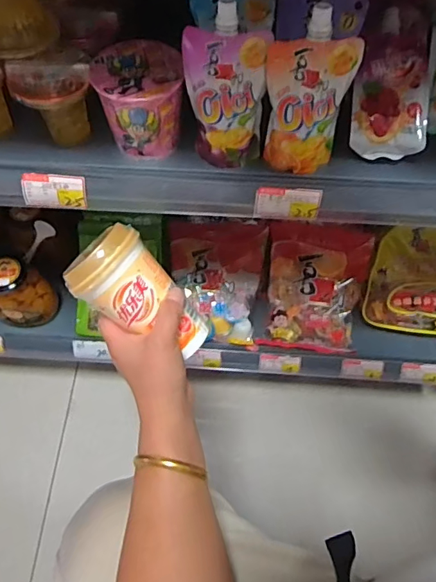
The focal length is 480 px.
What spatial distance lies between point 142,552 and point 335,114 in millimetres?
436

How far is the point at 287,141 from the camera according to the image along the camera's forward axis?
505 mm

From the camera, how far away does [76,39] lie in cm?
52.5

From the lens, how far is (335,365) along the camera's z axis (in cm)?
86.8

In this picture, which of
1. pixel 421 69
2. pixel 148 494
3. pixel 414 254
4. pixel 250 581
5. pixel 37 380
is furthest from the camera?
pixel 37 380

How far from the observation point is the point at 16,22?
48.6 cm

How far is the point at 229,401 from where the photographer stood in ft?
3.124

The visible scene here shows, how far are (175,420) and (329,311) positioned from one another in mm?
468

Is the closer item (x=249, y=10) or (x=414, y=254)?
(x=249, y=10)

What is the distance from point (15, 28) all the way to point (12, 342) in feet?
1.853

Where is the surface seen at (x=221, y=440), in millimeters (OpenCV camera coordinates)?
(6, 282, 924)

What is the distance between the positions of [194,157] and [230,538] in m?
0.409

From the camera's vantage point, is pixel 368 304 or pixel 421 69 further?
pixel 368 304

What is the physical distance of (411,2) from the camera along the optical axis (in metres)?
0.567

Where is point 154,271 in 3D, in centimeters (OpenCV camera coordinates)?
(-6.0, -1.9, 45.7)

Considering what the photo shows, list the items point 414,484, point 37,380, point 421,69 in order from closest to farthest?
point 421,69, point 414,484, point 37,380

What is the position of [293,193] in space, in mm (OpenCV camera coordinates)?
(85, -110, 540)

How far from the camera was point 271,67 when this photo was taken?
448 mm

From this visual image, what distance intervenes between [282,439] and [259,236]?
39.2 centimetres

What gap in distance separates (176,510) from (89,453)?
2.098 ft

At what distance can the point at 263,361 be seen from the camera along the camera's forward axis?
34.33 inches

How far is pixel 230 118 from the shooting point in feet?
1.599

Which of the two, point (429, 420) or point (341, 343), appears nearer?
point (341, 343)
